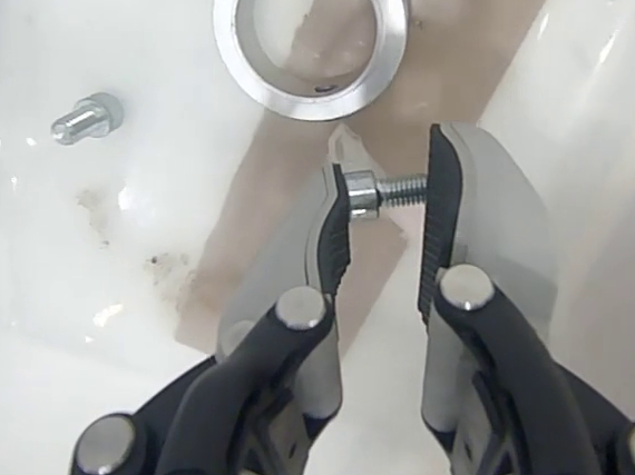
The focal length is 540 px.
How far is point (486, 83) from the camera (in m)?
0.15
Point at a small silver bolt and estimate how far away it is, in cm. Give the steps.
Pixel: (98, 116)
Edges: (53, 137), (120, 103)
Apparent size = √((120 - 53)² + (137 - 103)²) = 75 px
True size ≈ 2.3 cm
Distance = focal length · true size / apparent size = 540 · 2.3 / 75 = 16.6 cm
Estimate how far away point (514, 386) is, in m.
0.07
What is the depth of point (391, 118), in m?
0.16
